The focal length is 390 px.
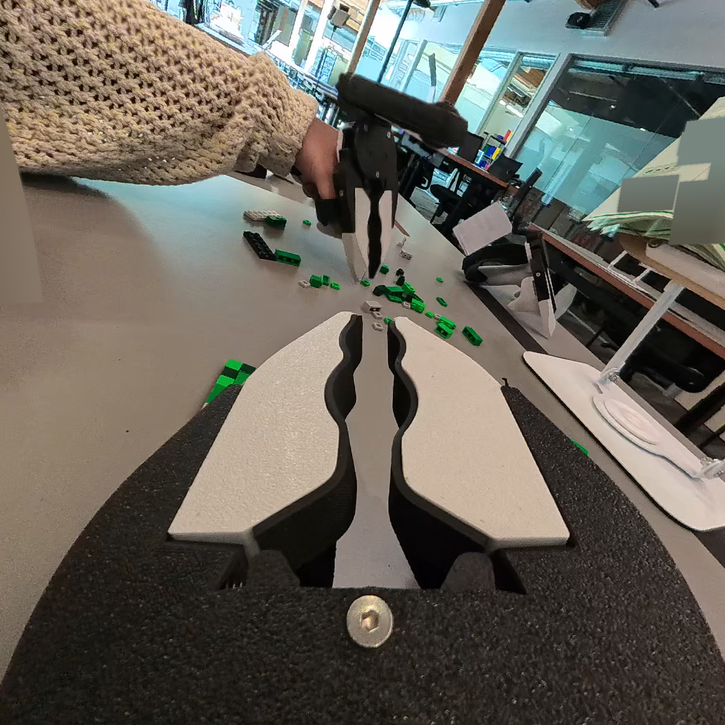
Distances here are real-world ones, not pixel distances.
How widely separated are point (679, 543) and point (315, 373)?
33.8cm

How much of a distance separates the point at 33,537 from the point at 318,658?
0.134m

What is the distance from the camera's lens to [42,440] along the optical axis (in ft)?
0.518

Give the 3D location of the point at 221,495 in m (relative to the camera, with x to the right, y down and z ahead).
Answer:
(-0.025, 0.023, 0.070)

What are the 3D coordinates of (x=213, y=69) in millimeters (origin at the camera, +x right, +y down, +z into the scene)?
(-119, -235, 310)

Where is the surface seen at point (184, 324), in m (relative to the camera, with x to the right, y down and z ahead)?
(-0.111, -0.025, 0.248)

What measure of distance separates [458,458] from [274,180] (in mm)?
727

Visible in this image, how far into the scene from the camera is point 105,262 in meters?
0.263

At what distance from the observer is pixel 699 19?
3453 mm

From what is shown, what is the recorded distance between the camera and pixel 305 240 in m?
0.450

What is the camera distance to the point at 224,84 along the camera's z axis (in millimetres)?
317

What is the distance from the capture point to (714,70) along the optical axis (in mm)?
3308

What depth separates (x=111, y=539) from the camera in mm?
64

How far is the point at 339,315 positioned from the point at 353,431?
0.416 feet

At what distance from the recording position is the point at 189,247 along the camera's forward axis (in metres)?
0.326

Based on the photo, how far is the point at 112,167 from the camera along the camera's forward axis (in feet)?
1.046
